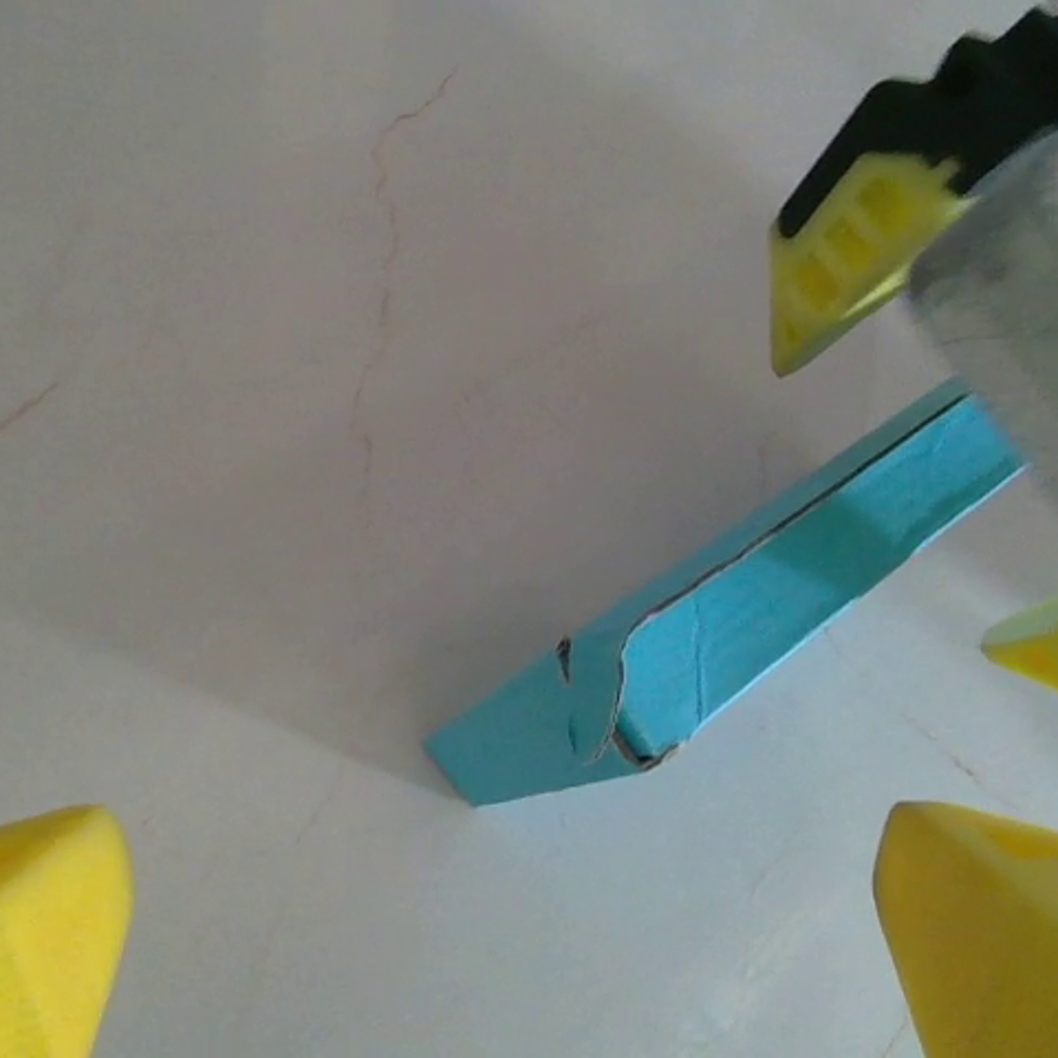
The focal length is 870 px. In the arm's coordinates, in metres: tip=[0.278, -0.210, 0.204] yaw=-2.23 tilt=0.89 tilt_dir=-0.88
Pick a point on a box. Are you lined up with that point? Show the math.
Box: at (752, 629)
Going straight down, the gripper lands at: (339, 887)
Gap right in the image ≈ 0.067 m
Gap up in the image ≈ 0.046 m
Image right, in the arm's axes = (cos(yaw), sin(yaw)) = (cos(-2.23), sin(-2.23)) = (-0.612, -0.790)
Image up, in the arm's axes = (-sin(yaw), cos(yaw)) = (0.790, -0.612)
Move = gap right * image right + gap up * image up = 0.067 * (-0.612, -0.790) + 0.046 * (0.790, -0.612) = (-0.005, -0.081) m
Goal = tip + move = (0.278, -0.210) + (-0.005, -0.081) = (0.273, -0.291) m
Distance to move = sqrt((-0.005)^2 + (-0.081)^2) = 0.081 m
Lined up (within 0.02 m)? 0.081 >= 0.02, so no
